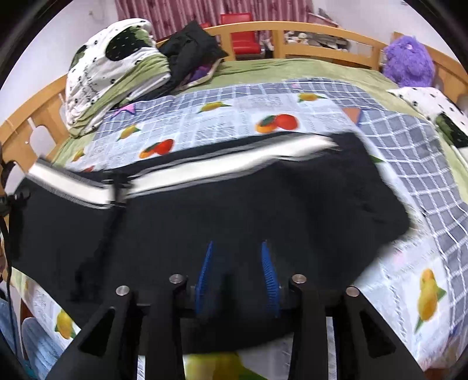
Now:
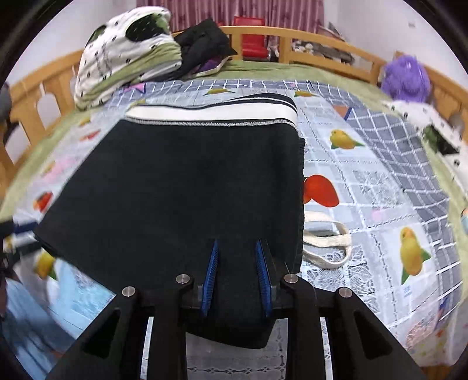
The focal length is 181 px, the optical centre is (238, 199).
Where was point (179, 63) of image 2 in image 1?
[167, 75]
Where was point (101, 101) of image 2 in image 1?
[94, 127]
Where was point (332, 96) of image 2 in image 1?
[339, 94]
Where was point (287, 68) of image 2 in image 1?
[285, 64]
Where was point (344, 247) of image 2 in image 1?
hidden
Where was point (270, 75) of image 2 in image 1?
[268, 74]
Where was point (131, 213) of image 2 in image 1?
hidden
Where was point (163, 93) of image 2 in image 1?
[154, 113]
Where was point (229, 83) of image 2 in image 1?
[224, 92]
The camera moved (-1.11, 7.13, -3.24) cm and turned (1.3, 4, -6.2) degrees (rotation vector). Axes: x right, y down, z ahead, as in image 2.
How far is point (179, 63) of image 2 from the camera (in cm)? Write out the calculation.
In image 1: (167, 75)
Lens distortion: too large to triangulate
Depth by eye ≈ 53.8 cm
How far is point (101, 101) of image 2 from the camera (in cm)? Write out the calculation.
In image 1: (94, 127)
Lens distortion: too large to triangulate
Depth by eye ≈ 55.3 cm
